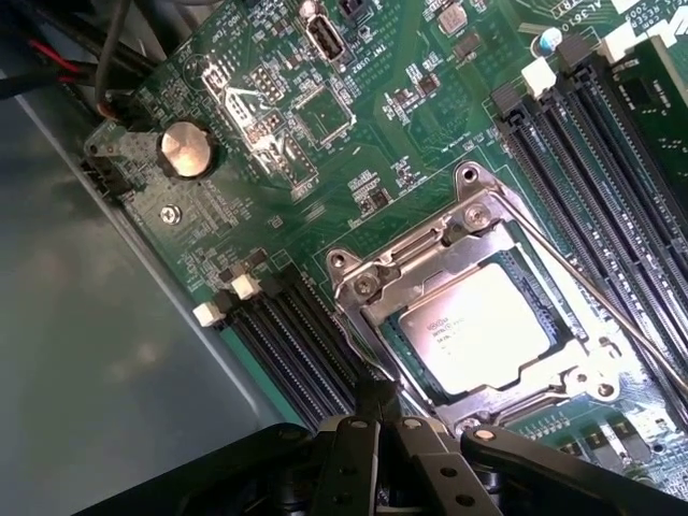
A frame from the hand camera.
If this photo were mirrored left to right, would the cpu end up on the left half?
Yes.
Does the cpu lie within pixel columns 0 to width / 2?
No.
